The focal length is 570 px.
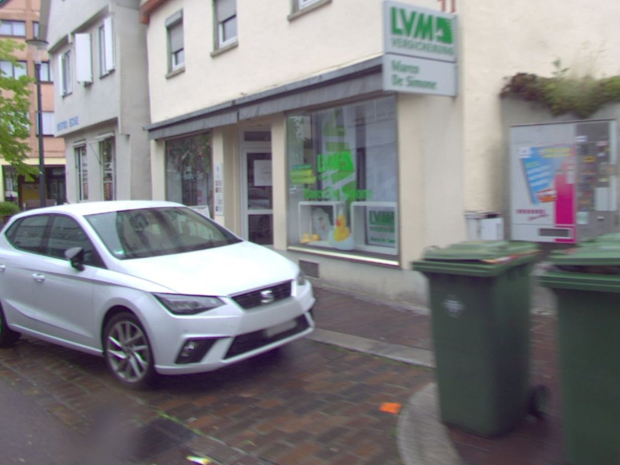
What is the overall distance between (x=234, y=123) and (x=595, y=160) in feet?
20.8

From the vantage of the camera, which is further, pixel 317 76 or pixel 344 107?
pixel 344 107

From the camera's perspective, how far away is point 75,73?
1826 cm

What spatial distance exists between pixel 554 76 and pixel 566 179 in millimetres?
1132

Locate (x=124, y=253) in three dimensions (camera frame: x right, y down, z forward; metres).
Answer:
(-1.58, 0.17, 5.01)

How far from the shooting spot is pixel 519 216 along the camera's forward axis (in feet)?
19.3

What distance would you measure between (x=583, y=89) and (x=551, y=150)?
28.4 inches

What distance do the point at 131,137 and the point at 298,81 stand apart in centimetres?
797

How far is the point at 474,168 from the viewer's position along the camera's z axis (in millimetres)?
5961

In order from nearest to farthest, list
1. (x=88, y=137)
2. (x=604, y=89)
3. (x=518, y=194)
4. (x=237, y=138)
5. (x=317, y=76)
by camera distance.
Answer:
(x=604, y=89)
(x=518, y=194)
(x=317, y=76)
(x=237, y=138)
(x=88, y=137)

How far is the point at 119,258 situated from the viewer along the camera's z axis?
15.9 ft

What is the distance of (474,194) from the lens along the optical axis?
600cm

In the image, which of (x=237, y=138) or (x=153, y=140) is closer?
(x=237, y=138)

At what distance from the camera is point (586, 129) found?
17.6 ft

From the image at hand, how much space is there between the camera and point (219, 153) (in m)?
11.2

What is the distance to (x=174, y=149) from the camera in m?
13.6

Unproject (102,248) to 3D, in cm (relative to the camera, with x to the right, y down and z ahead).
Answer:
(-173, 12, 493)

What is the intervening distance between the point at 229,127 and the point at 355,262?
469 centimetres

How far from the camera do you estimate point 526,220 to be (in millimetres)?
5813

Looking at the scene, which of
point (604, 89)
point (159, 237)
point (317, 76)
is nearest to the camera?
point (604, 89)

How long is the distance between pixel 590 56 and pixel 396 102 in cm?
257

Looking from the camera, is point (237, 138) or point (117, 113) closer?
point (237, 138)

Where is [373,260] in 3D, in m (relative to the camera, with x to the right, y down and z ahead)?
(0.83, 0.35, 7.34)
